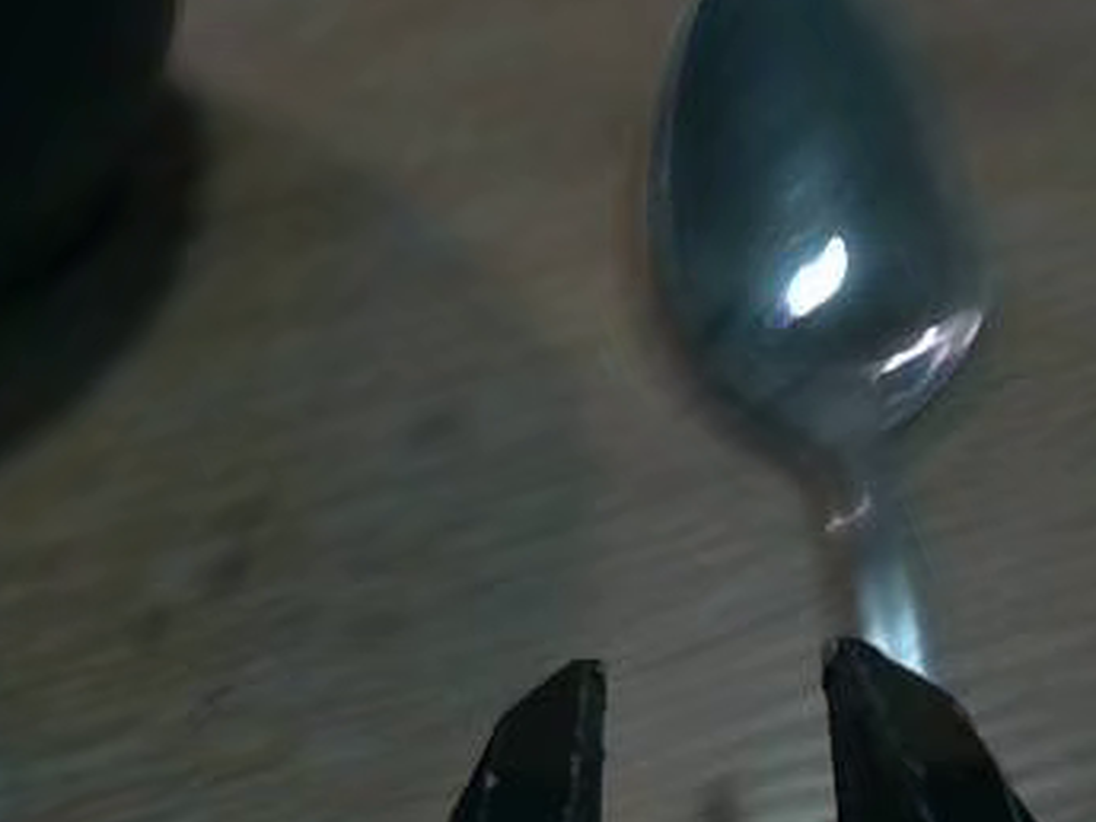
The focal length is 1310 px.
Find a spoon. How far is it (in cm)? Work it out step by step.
Pixel: (826, 294)
Edges: (699, 376), (974, 250)
Size in pixels = sqrt((974 - 699)^2 + (376 - 250)^2) = 302 px
Actual size: about 3.9 cm
Distance from the camera = focal length * actual size / size in pixels = 1310 * 3.9 / 302 = 16.9 cm
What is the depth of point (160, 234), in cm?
17.4
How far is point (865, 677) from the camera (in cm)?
10.0
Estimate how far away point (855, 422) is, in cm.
15.6
